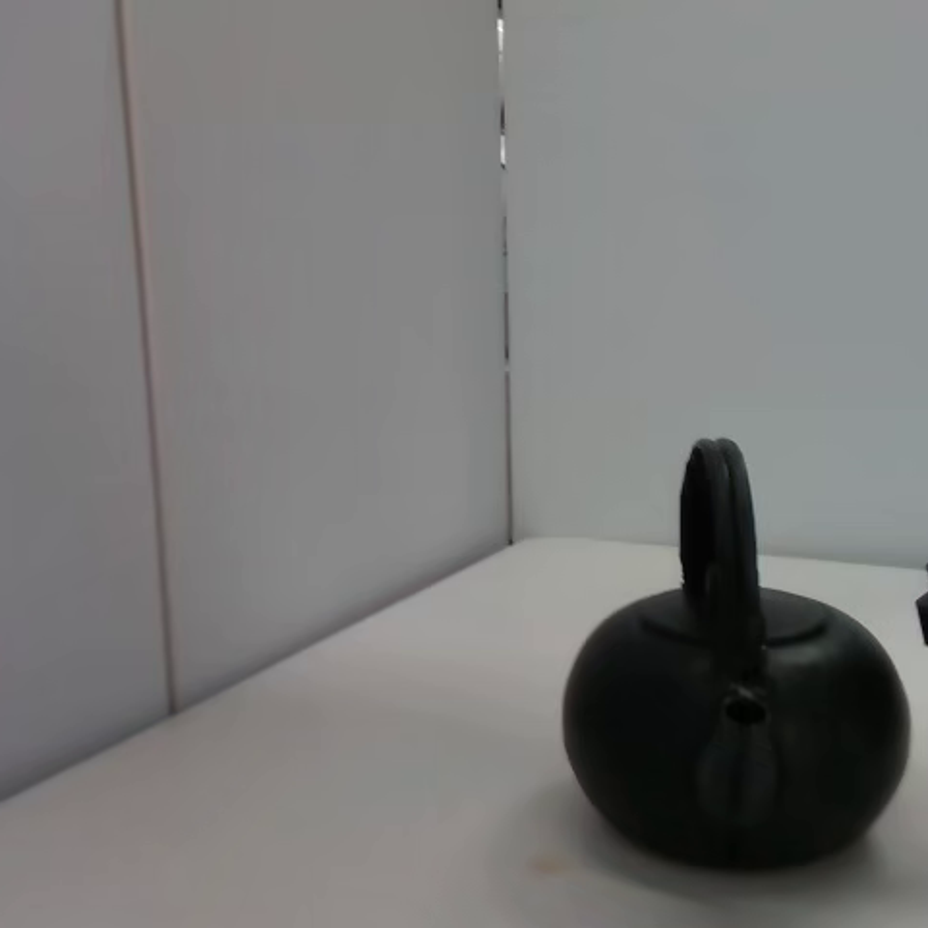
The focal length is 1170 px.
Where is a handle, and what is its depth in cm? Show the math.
Pixel: (714, 503)
Edge pixels: (707, 439), (730, 672)
Size in pixels = √((730 - 707)² + (672 - 439)²) = 234 px
Real size ≈ 8.3 cm
Depth = focal length × real size / size in pixels = 1170 × 8.3 / 234 = 41.5 cm
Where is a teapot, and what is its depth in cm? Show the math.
Pixel: (737, 714)
Edge pixels: (579, 783), (827, 605)
Size in pixels = √((827 - 579)² + (783 - 605)²) = 305 px
Real size ≈ 11.8 cm
Depth = focal length × real size / size in pixels = 1170 × 11.8 / 305 = 45.3 cm
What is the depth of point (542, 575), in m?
0.867
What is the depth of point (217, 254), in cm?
62.6
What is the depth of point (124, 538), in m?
0.580
